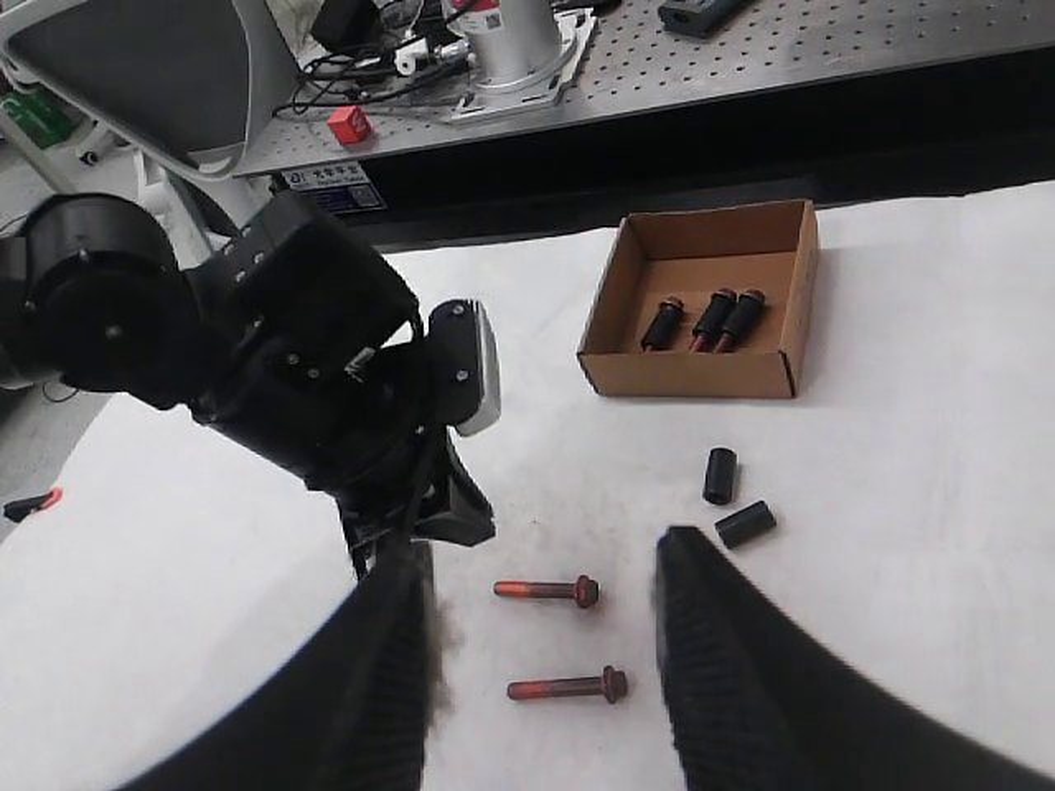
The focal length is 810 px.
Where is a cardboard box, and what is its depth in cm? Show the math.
Position in the image: (683, 374)
Edge pixels: (596, 297), (812, 300)
Apparent size = √((812 − 596)² + (300 − 297)²) = 216 px
Physical size ≈ 15.6 cm
Depth = focal length × physical size ÷ apparent size = 810 × 15.6 ÷ 216 = 58.5 cm
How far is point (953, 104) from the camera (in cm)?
66.3
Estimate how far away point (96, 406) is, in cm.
217.9
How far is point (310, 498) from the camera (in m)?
0.660
